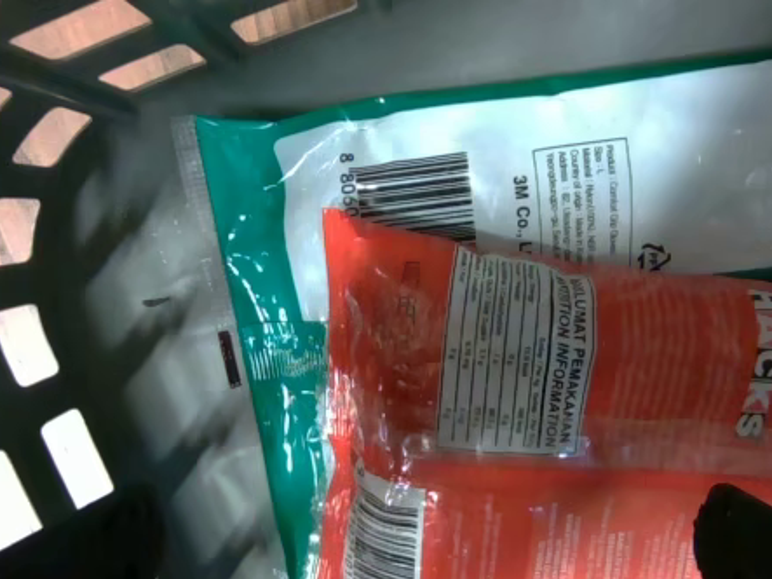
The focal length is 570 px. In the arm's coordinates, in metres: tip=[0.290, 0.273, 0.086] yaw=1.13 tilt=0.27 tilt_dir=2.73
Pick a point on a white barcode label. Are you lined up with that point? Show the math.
White barcode label: at (387, 511)
Going straight down, the gripper lands at: (421, 449)
Gap right in the image ≈ -0.007 m
Gap up in the image ≈ -0.016 m
Image right, in the arm's axes = (cos(yaw), sin(yaw)) = (cos(1.13), sin(1.13)) = (0.427, 0.904)
Image up, in the arm's axes = (-sin(yaw), cos(yaw)) = (-0.904, 0.427)
Move = gap right * image right + gap up * image up = -0.007 * (0.427, 0.904) + (-0.016) * (-0.904, 0.427) = (0.011, -0.013) m
New position = tip + move = (0.290, 0.273) + (0.011, -0.013) = (0.301, 0.260) m
Distance to move = sqrt(0.011^2 + (-0.013)^2) = 0.017 m
Lined up (within 0.02 m)? 0.017 < 0.02, so yes
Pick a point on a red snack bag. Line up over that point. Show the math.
Red snack bag: at (556, 391)
Going straight down, the gripper lands at: (421, 449)
Gap right in the image ≈ 0.028 m
Gap up in the image ≈ 0.014 m
Image right, in the arm's axes = (cos(yaw), sin(yaw)) = (cos(1.13), sin(1.13)) = (0.427, 0.904)
Image up, in the arm's axes = (-sin(yaw), cos(yaw)) = (-0.904, 0.427)
Move = gap right * image right + gap up * image up = 0.028 * (0.427, 0.904) + 0.014 * (-0.904, 0.427) = (-0.001, 0.031) m
New position = tip + move = (0.290, 0.273) + (-0.001, 0.031) = (0.289, 0.304) m
Distance to move = sqrt((-0.001)^2 + 0.031^2) = 0.031 m
Lined up to begin with (within 0.02 m)? 0.031 >= 0.02, so no
